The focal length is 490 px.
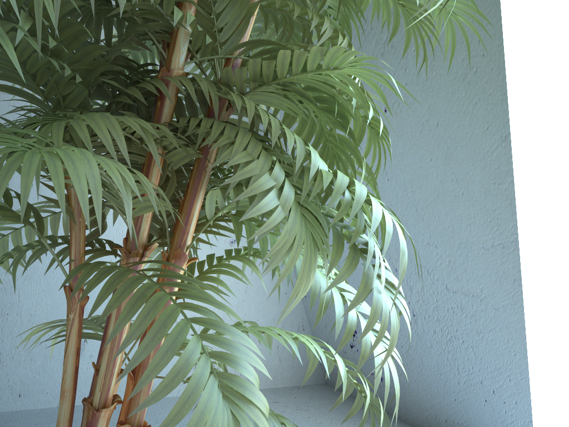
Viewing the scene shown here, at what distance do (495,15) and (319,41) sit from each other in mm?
731

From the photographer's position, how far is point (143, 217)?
66 cm

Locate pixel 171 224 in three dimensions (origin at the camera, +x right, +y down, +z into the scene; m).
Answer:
(-0.18, 0.02, 0.77)

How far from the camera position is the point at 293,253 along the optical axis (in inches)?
20.2

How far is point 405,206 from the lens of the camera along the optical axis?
5.81 ft

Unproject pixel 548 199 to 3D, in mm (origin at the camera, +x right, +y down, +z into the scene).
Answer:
(882, -46, 1648)

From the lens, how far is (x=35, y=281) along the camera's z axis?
162 cm

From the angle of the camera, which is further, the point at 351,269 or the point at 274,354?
the point at 274,354

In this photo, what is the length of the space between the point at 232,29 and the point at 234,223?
28 cm

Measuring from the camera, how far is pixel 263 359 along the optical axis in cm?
239

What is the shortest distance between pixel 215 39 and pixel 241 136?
22cm

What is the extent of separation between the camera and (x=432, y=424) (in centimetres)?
223

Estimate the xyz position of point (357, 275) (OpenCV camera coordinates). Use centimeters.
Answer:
(31, 27, 213)

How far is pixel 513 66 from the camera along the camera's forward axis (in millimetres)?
1346

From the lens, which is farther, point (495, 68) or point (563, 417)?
point (563, 417)

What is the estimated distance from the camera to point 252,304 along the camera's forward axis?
2.30 m

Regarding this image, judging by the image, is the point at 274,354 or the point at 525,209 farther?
the point at 274,354

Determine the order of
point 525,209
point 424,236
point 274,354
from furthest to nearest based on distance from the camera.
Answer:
point 274,354, point 424,236, point 525,209

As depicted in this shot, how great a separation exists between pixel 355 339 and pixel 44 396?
1.34 m

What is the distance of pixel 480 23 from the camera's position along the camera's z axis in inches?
36.5

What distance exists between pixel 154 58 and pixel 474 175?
3.36ft

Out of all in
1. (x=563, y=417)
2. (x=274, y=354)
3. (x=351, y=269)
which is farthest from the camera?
(x=274, y=354)

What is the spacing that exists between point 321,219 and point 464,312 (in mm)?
1431
